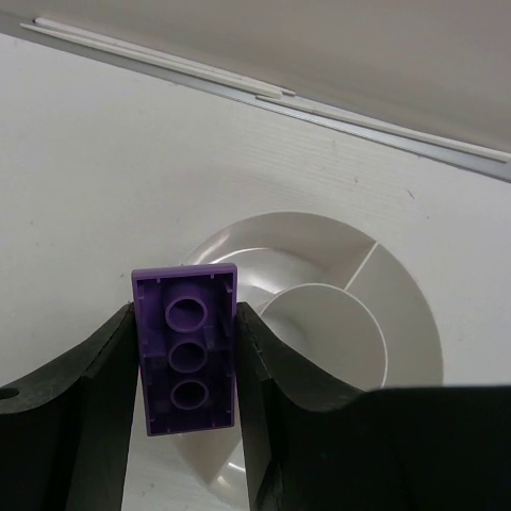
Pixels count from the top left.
The distance separating the purple brick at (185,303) from the fingertips is 16 mm.
